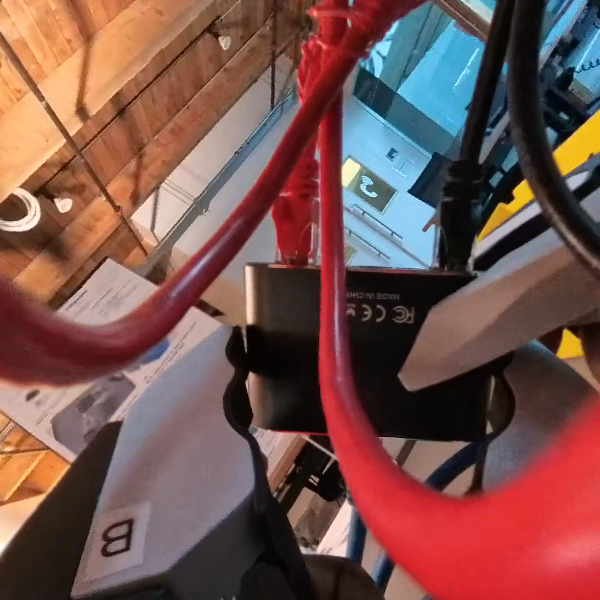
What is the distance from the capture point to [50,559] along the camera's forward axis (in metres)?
0.07

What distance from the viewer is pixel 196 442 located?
84mm

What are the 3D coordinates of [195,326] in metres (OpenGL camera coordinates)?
(-0.158, -0.050, -0.697)

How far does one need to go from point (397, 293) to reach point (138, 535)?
0.08 metres

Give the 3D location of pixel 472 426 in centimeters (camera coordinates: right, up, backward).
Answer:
(5.0, -3.7, -10.8)

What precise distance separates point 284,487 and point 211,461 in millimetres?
1938

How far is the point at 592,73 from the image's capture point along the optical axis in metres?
4.06

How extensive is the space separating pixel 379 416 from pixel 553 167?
0.249ft

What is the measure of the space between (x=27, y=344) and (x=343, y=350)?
52 mm

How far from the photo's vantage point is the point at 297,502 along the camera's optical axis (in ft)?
14.73

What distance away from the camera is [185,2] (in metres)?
3.77

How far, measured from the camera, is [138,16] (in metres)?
3.67

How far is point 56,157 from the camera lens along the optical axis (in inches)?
152.76

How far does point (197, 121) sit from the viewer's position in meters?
4.96

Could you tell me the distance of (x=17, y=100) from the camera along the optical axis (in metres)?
3.35

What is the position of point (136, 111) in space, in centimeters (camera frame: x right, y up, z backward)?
(-141.7, 165.6, -439.0)
